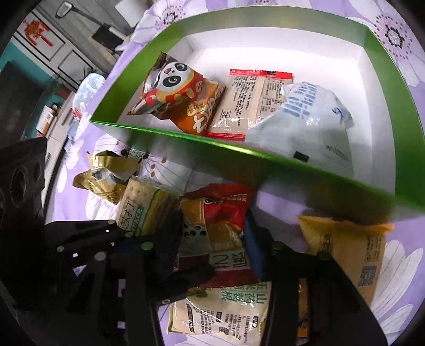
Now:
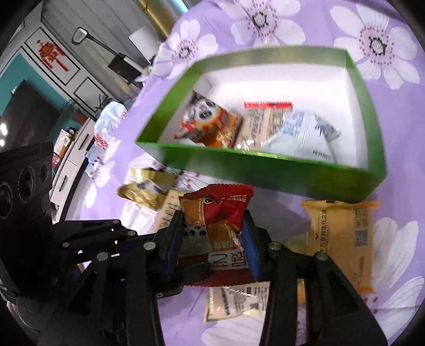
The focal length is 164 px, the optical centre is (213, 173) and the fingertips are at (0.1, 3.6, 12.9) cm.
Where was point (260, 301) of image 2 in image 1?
[231, 328]
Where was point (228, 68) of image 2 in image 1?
[214, 30]
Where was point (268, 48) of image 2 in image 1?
[266, 7]
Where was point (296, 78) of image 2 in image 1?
[301, 47]
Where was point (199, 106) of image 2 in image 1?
[165, 70]
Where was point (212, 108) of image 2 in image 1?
[182, 72]
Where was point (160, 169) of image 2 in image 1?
[124, 151]
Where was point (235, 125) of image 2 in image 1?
[214, 96]
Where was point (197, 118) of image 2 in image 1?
[160, 85]
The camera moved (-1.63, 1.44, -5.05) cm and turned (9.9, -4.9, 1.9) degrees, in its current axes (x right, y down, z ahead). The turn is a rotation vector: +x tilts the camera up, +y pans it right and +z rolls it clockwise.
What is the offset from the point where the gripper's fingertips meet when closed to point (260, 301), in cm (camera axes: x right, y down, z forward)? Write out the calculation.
Same point in image 1: (231, 328)
Lens distortion: too large to triangulate
Depth by eye ≈ 9.8 cm
Right of the camera ≈ 3.8 cm
Down from the camera ≈ 10.3 cm
From the fingertips = (right, down, depth) - fingertips = (3.8, 10.3, 9.8) - (0.1, 3.6, 12.9) = (3.7, 6.7, -3.1) cm
Between the fingers? no
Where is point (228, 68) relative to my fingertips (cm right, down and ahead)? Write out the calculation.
Same point in image 1: (214, 30)
Lens distortion: too large to triangulate
Depth by eye ≈ 24.9 cm
Right of the camera ≈ 2.7 cm
Down from the camera ≈ -18.9 cm
From the fingertips = (right, down, depth) - fingertips = (2.7, -18.9, 24.9) - (0.1, 3.6, 12.9) = (2.6, -22.5, 12.0) cm
Between the fingers? no
